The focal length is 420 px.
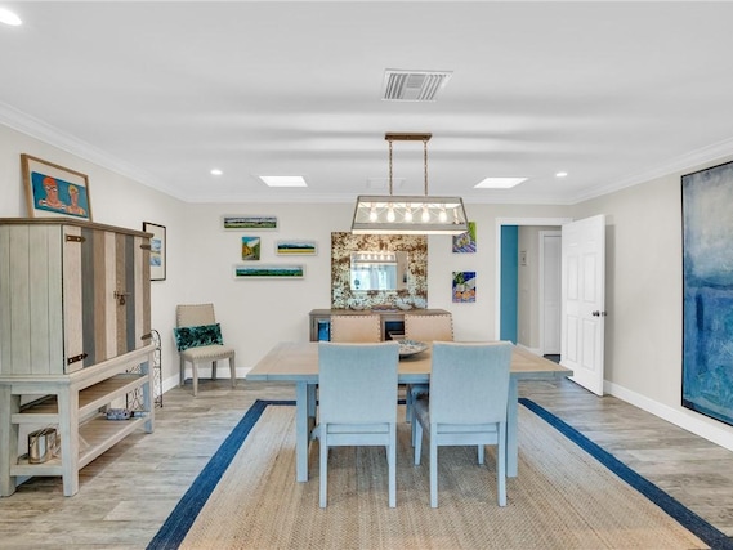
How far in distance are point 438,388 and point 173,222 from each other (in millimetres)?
3912

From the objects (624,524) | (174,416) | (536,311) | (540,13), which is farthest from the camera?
(536,311)

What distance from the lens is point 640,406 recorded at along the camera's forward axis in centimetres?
420

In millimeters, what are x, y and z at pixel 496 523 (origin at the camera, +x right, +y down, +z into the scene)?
(709, 1356, 2319)

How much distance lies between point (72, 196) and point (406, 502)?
3163 millimetres

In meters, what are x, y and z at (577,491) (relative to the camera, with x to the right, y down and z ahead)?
(1.31, 1.34, 2.65)

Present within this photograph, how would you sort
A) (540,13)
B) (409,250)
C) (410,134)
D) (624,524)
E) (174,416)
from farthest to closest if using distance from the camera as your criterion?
1. (409,250)
2. (174,416)
3. (410,134)
4. (624,524)
5. (540,13)

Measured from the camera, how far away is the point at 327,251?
5380 mm

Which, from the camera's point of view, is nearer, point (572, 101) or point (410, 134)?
point (572, 101)

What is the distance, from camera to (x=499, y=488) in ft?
8.17

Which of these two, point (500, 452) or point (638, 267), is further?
point (638, 267)

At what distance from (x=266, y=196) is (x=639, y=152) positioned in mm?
3896

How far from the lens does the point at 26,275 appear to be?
248 centimetres

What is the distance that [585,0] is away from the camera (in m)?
1.52

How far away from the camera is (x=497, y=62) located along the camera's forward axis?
195 centimetres

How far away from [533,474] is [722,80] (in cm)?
252

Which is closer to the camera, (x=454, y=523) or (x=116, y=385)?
(x=454, y=523)

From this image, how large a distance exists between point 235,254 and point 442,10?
4.31 m

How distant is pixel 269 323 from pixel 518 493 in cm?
358

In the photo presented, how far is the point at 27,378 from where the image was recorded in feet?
8.12

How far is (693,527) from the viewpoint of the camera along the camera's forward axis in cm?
228

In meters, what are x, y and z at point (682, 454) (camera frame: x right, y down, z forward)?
(2.35, 1.33, 3.19)

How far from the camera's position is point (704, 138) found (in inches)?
124
